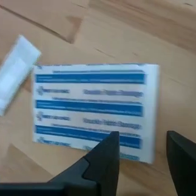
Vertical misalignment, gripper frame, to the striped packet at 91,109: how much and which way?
Looks like 1.2 cm up.
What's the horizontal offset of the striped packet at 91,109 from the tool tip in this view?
About 3.3 cm to the left, I think.
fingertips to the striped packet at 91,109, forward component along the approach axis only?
2.0 cm from the fingertips.
